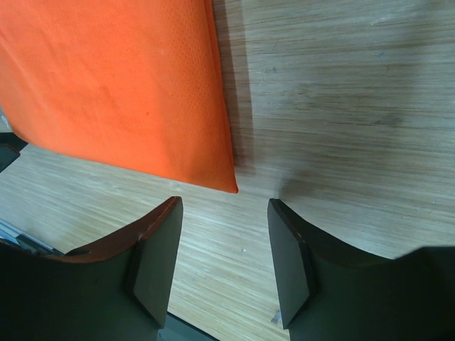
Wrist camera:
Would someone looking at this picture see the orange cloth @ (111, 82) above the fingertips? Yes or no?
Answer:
yes
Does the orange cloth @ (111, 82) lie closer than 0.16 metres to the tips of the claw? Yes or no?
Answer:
yes
